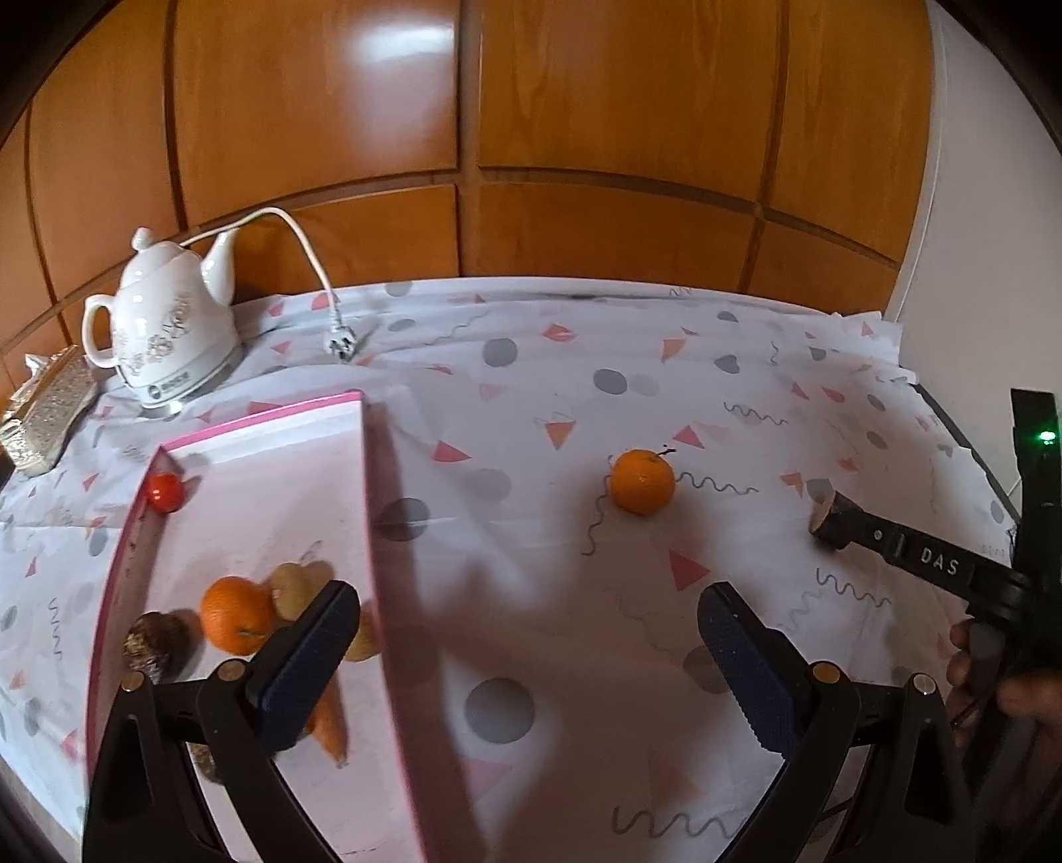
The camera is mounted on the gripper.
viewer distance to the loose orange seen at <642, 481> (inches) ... 9.2
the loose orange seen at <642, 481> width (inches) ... 1.7
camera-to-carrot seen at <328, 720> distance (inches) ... 5.5
